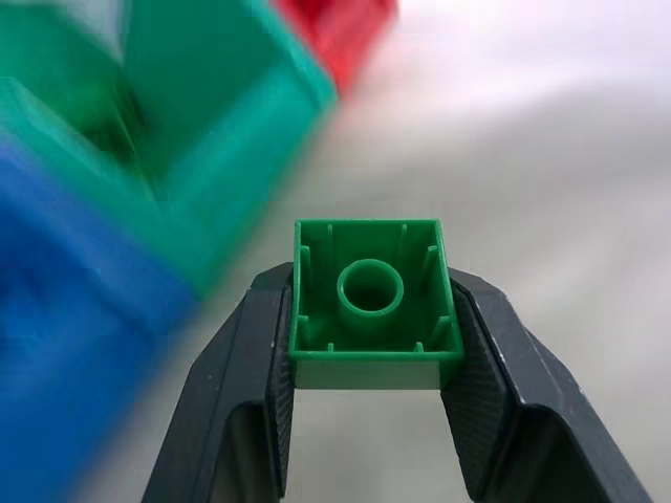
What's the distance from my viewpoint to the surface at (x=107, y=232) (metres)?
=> About 0.115 m from the camera.
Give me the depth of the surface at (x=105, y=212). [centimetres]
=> 11.7 cm from the camera.
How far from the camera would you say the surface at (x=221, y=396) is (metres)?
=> About 0.058 m from the camera.
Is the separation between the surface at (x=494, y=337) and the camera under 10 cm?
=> Yep.
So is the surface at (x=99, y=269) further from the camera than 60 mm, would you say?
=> Yep.
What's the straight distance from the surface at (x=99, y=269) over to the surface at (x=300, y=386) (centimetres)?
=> It's about 6.8 cm.
